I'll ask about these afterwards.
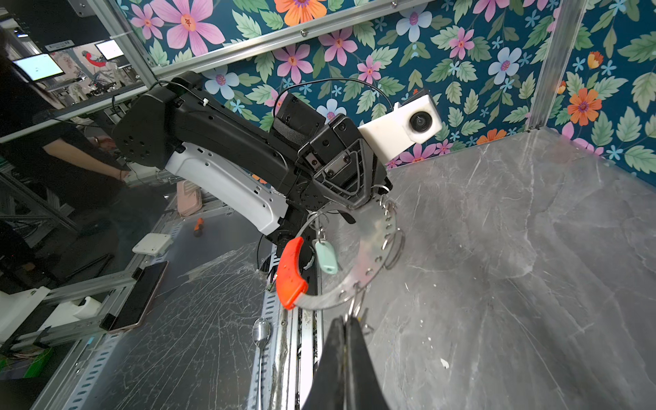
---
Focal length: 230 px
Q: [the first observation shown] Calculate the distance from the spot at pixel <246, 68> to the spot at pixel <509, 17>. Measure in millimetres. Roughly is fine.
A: Around 677mm, point to point.
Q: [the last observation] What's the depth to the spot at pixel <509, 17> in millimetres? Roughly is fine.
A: I'd say 581mm.
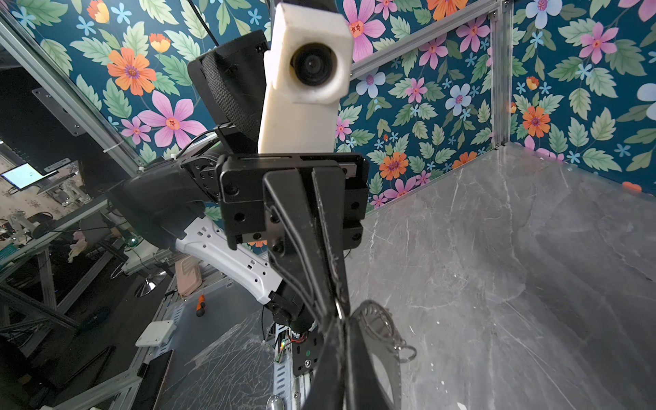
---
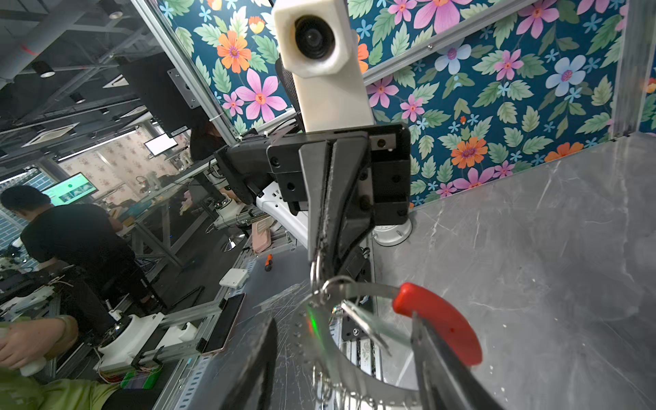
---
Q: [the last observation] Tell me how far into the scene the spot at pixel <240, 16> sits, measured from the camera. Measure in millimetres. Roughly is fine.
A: Maybe 563mm.
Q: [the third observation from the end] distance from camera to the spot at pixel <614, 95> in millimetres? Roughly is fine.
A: It's 528mm away.
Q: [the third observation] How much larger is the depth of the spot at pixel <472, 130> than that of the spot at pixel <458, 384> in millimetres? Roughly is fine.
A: Roughly 617mm farther from the camera.
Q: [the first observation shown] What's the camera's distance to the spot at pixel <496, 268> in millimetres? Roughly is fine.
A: Around 434mm.
